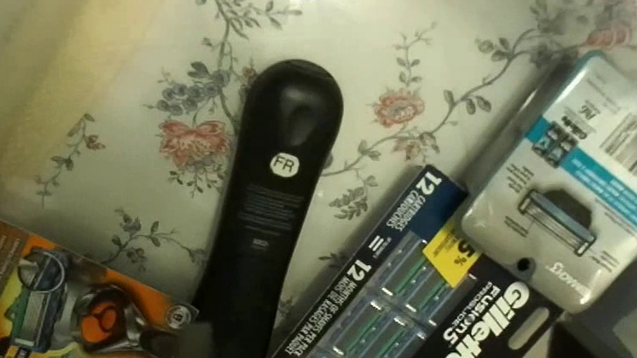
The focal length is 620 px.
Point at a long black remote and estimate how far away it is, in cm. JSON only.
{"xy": [291, 117], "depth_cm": 31.1}
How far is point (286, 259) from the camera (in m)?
0.348
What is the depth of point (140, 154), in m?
0.342
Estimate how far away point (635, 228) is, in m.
0.338
